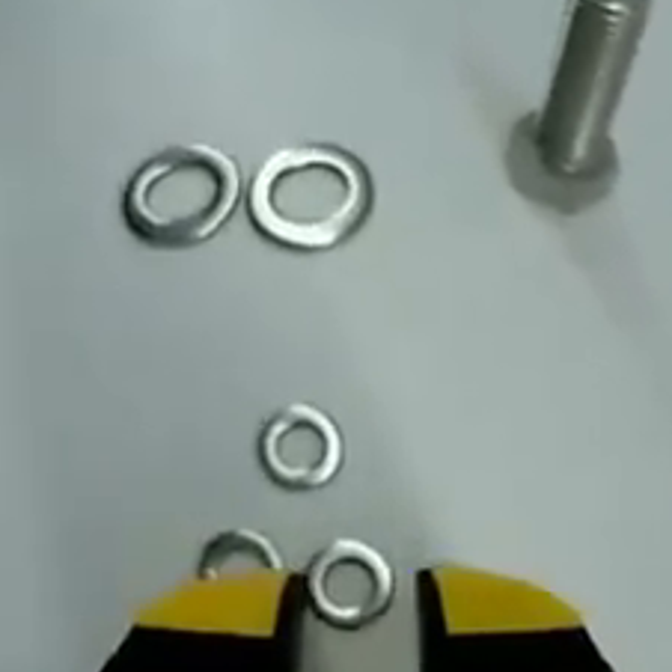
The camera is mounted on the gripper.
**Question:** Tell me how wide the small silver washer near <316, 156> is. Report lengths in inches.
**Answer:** Approx. 1.4 inches.

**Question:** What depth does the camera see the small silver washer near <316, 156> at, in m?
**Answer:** Approx. 0.184 metres.

